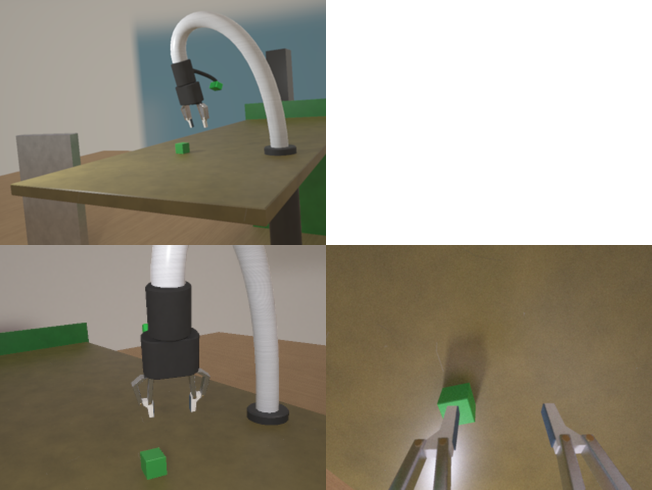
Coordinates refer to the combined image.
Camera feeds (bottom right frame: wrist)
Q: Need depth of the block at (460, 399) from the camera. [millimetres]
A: 202 millimetres
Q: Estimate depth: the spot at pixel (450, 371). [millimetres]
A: 224 millimetres
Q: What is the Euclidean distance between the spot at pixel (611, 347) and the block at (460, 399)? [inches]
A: 7.2 inches
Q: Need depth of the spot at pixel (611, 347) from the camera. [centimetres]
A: 21.9 centimetres
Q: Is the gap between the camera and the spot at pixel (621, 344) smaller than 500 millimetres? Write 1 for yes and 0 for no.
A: 1
